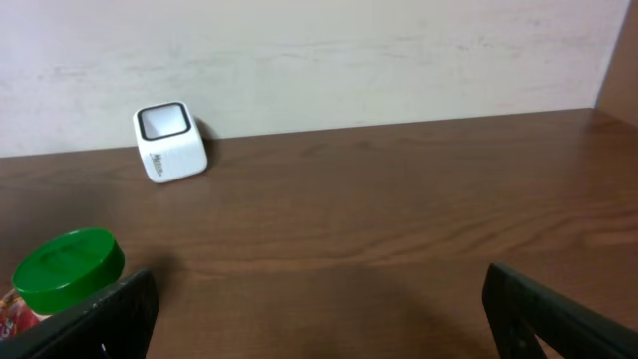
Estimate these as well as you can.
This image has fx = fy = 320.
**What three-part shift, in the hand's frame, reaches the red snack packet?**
25.1 centimetres left, 14.9 centimetres down and 12.3 centimetres forward, relative to the hand.

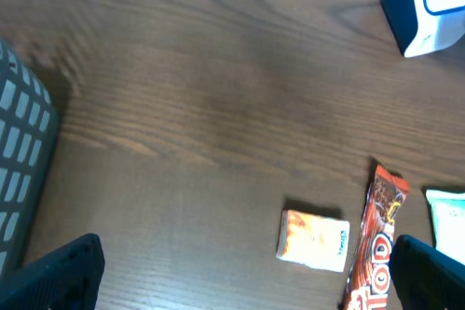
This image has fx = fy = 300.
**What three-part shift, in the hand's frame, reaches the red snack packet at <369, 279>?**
13.7 centimetres right, 20.6 centimetres down and 16.1 centimetres forward, relative to the hand.

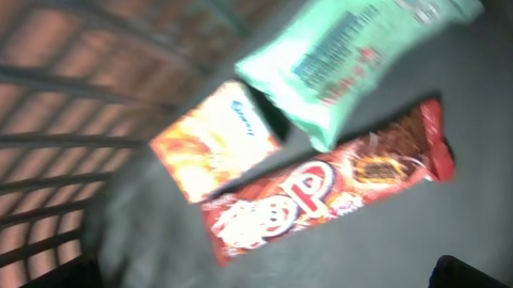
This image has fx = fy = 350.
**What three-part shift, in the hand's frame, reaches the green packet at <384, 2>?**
7.1 centimetres right, 6.2 centimetres up and 14.6 centimetres forward, relative to the hand.

